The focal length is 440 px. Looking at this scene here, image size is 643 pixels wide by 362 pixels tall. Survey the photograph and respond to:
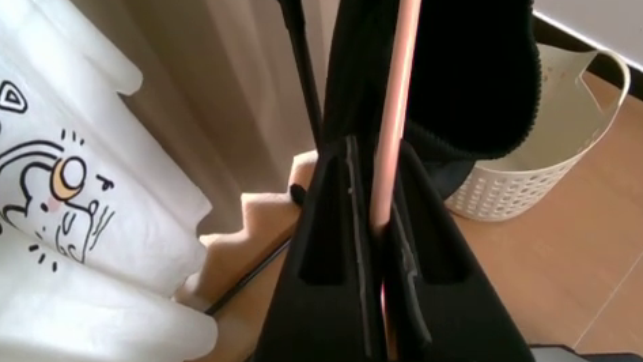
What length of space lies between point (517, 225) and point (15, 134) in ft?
3.539

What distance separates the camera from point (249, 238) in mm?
1234

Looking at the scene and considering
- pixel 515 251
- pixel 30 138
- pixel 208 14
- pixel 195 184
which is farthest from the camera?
pixel 515 251

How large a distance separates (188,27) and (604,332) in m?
1.073

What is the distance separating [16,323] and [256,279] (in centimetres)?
76.7

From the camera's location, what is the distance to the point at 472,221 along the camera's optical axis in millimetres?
1163

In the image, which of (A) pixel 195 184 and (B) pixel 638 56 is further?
(B) pixel 638 56

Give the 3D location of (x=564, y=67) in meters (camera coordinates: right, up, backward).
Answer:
(0.573, 0.267, -1.010)

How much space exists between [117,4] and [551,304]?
3.534ft

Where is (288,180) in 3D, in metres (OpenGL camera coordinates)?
(-0.088, 0.005, -1.268)

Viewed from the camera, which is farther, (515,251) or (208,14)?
(515,251)

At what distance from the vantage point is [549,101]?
1090mm

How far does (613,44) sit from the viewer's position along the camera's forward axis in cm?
122.3

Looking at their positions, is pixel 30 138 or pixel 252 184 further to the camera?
pixel 252 184

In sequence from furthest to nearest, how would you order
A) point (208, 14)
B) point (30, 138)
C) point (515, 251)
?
1. point (515, 251)
2. point (208, 14)
3. point (30, 138)

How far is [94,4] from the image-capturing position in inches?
24.69

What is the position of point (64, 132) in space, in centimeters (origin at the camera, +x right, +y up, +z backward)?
(-28.6, 5.4, -50.0)

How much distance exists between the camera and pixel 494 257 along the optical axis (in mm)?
1103

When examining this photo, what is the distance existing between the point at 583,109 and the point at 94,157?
3.257 ft

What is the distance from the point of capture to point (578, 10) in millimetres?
1242

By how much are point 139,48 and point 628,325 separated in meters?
1.162

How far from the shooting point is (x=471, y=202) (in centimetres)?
106.6

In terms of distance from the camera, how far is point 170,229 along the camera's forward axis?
759 millimetres
